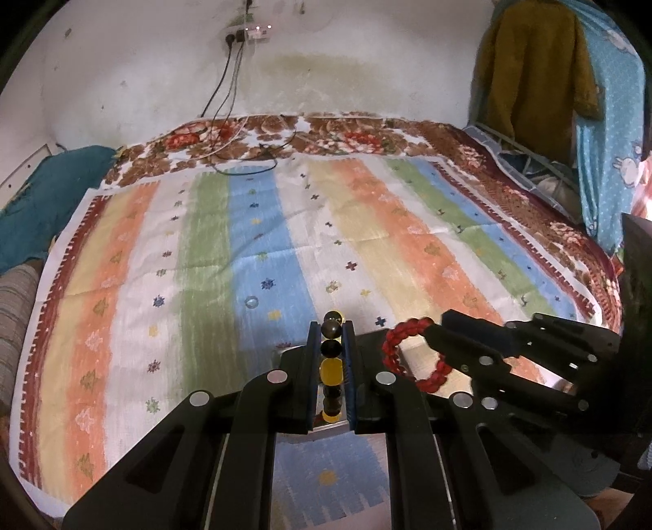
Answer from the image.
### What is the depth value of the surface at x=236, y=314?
340 mm.

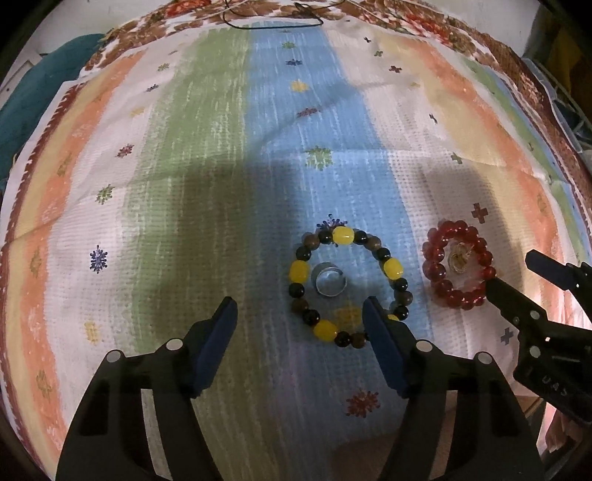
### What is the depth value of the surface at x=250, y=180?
159 mm.

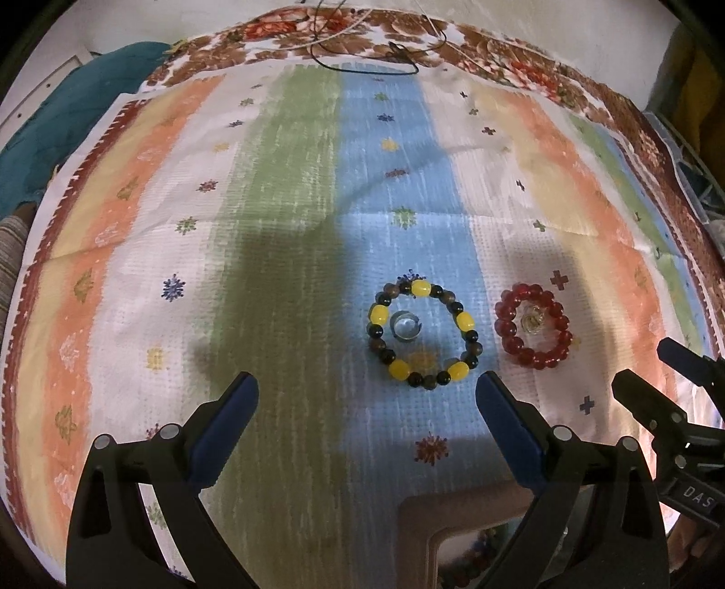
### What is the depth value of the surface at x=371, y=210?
224 mm.

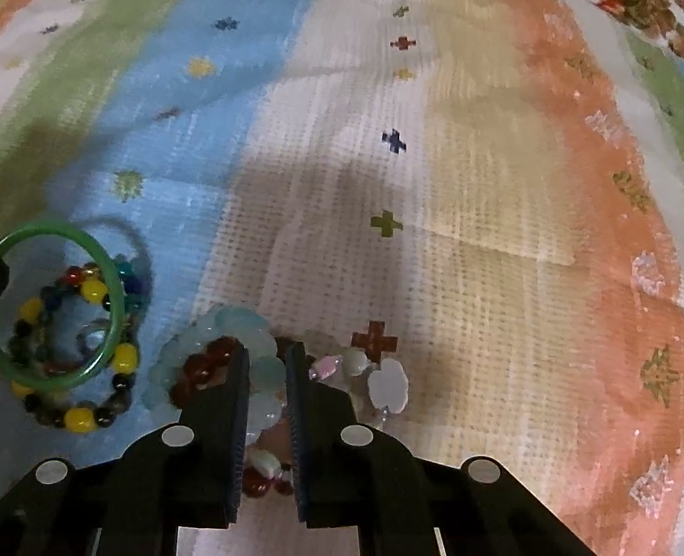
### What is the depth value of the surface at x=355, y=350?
177 mm.

